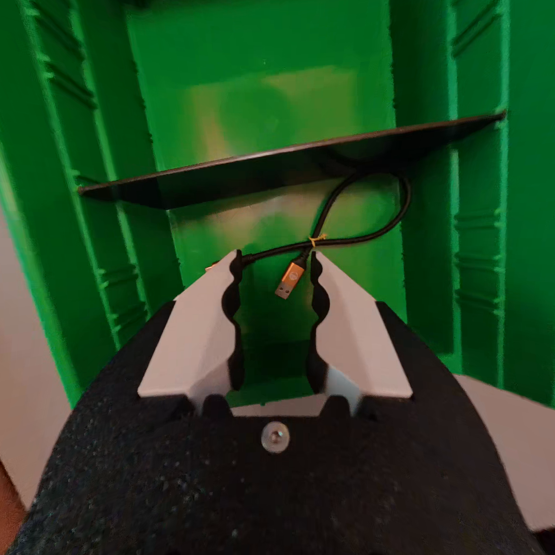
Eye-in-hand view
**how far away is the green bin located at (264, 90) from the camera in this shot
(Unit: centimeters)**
16.9 cm.

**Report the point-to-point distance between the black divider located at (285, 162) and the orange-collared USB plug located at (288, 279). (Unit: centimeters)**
8.9 cm.

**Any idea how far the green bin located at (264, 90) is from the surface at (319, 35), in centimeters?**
5.2 cm.

